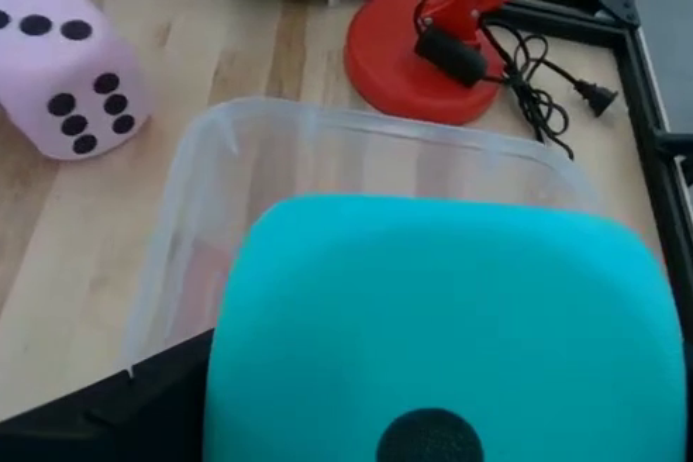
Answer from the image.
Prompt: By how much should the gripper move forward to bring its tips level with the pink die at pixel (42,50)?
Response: About 19.6 cm along the axis.

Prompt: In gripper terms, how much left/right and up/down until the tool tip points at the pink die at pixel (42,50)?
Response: Translate 21.3 cm left and 7.4 cm up.

